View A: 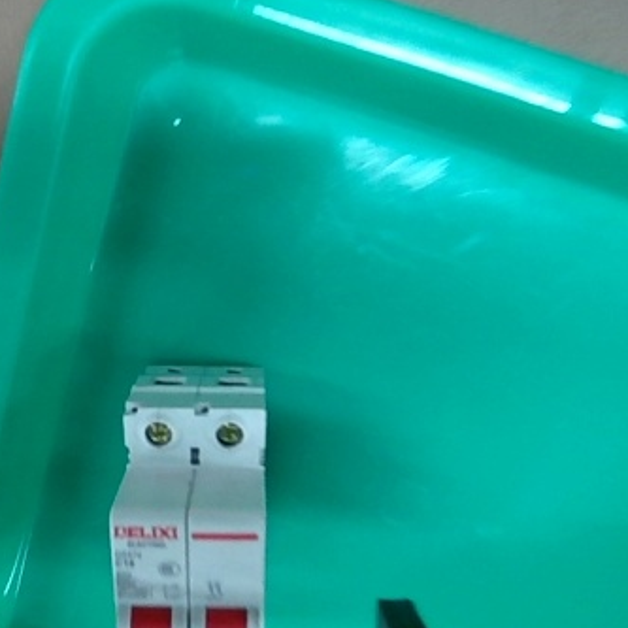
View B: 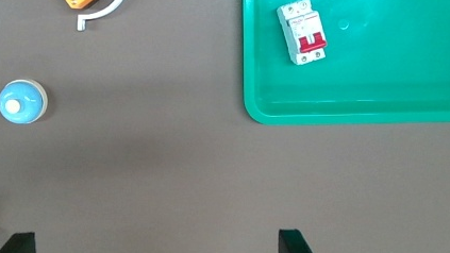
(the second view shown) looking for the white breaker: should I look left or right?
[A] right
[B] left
[A]

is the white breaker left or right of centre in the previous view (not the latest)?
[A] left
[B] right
[A]

